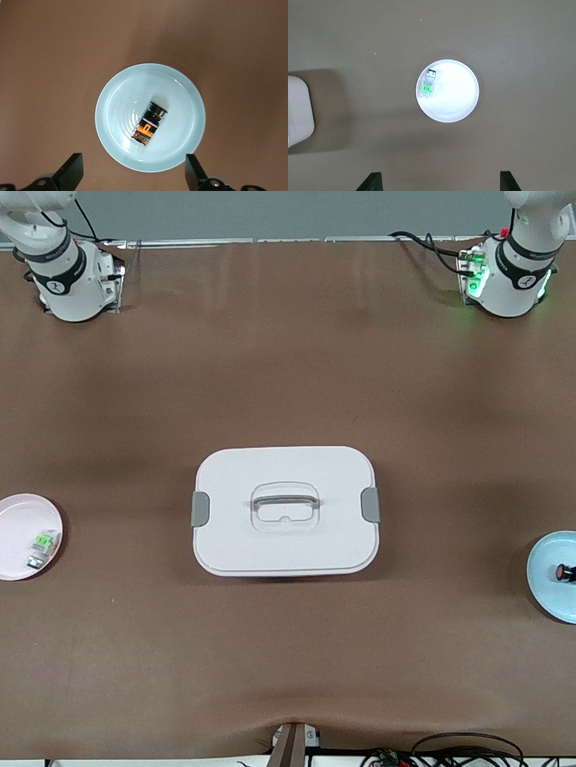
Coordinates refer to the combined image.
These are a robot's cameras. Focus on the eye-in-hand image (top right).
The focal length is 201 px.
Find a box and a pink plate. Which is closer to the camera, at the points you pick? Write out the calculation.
Box: pixel (298, 109), depth ≈ 54.3 cm
Pink plate: pixel (453, 102), depth ≈ 60.3 cm
Depths: 54.3 < 60.3
Closer: box
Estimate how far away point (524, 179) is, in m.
0.63
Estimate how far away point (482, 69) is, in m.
0.59
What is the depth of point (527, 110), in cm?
60.2
